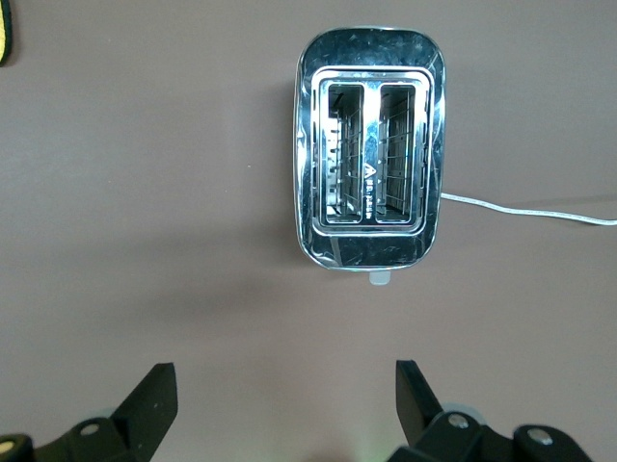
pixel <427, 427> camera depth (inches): 4
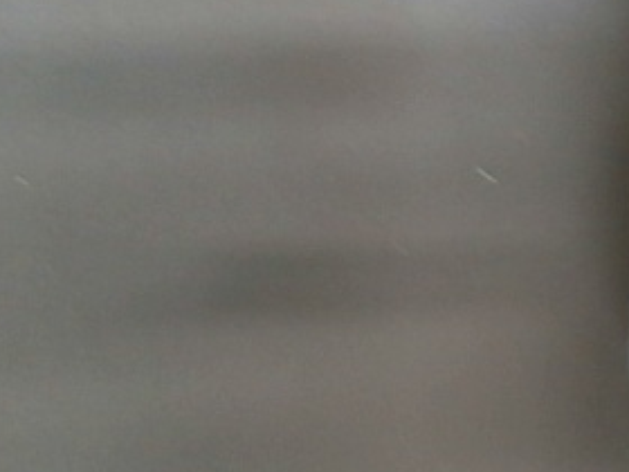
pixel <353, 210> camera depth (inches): 15
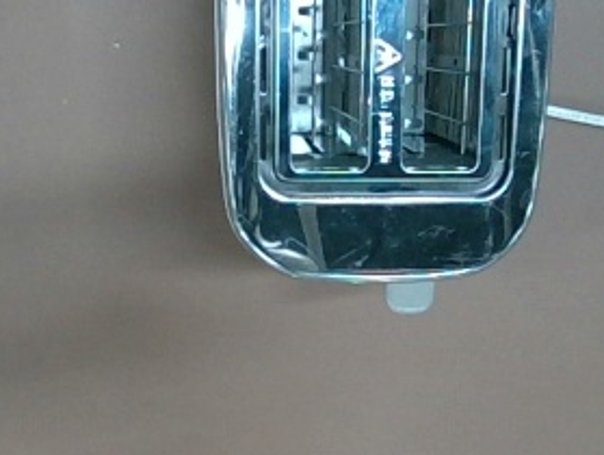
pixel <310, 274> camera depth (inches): 16
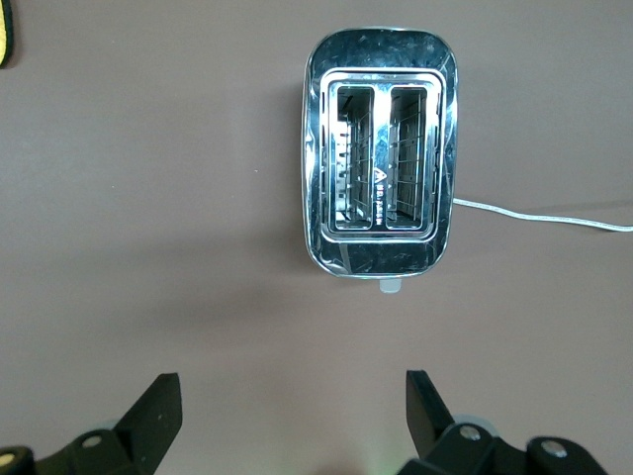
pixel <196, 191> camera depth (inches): 22
